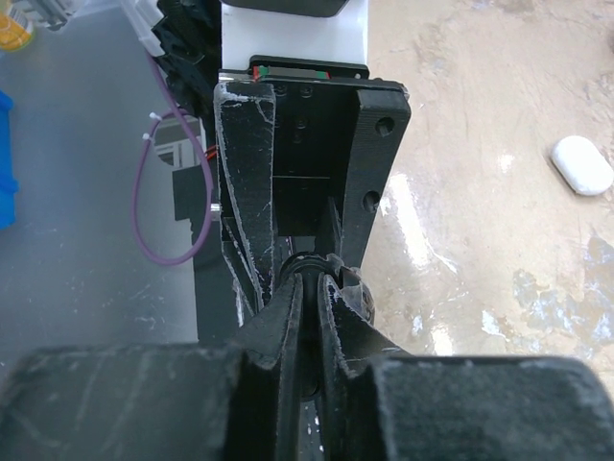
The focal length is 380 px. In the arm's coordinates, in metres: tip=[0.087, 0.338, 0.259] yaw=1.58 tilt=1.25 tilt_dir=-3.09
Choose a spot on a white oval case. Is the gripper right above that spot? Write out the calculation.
White oval case: pixel (582, 163)
Going straight down, the gripper lands at: (344, 342)
Error right in the image ~ 0.248 m
Error up in the image ~ 0.167 m
Image right, in the arm's axes = (cos(yaw), sin(yaw)) = (cos(1.58), sin(1.58)) = (-0.009, 1.000)
Image up, in the arm's axes = (-sin(yaw), cos(yaw)) = (-1.000, -0.009)
Move = error right * image right + error up * image up = 0.248 * (-0.009, 1.000) + 0.167 * (-1.000, -0.009) = (-0.169, 0.246) m
Goal = tip + move = (0.087, 0.338) + (-0.169, 0.246) = (-0.082, 0.584) m
Length of the move = sqrt((-0.169)**2 + 0.246**2) = 0.298 m
Lined up (within 0.02 m)? 0.298 >= 0.02, so no
